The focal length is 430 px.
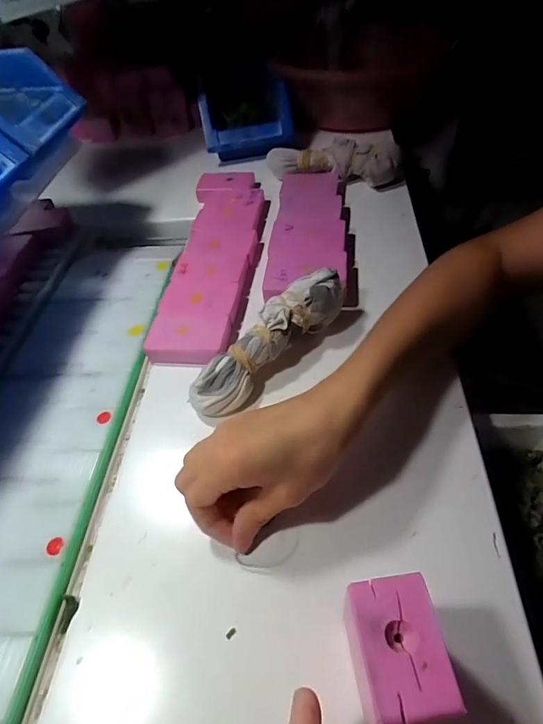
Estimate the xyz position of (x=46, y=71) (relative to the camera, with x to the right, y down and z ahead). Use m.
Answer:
(-0.214, -0.275, 0.407)

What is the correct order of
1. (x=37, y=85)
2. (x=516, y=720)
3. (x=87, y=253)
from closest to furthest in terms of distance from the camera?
(x=516, y=720)
(x=37, y=85)
(x=87, y=253)

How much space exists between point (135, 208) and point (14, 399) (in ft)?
1.014

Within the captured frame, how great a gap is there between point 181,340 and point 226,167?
1.158ft

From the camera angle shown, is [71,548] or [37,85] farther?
[37,85]

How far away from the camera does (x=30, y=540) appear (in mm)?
274

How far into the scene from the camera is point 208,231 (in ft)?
1.571

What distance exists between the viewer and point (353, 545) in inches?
10.39

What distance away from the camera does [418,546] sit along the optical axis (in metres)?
0.259

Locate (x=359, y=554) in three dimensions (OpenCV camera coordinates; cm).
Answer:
(5.3, 11.7, 26.0)

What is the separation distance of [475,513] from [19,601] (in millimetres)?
280

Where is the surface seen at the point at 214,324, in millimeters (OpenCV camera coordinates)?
(-50, -33, 379)

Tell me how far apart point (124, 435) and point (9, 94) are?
360 millimetres

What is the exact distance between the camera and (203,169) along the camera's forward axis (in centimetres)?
62.6

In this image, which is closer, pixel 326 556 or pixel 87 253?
pixel 326 556

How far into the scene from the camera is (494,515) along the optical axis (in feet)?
0.870

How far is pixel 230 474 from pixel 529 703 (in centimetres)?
18.3

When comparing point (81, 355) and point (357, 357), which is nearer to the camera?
point (357, 357)

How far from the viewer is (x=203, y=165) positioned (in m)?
0.630

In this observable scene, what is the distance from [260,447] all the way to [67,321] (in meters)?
0.274

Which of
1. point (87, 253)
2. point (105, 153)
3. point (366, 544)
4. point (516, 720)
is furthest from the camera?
point (105, 153)

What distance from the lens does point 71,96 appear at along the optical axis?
0.420 metres

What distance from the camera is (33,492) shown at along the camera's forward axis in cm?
29.7
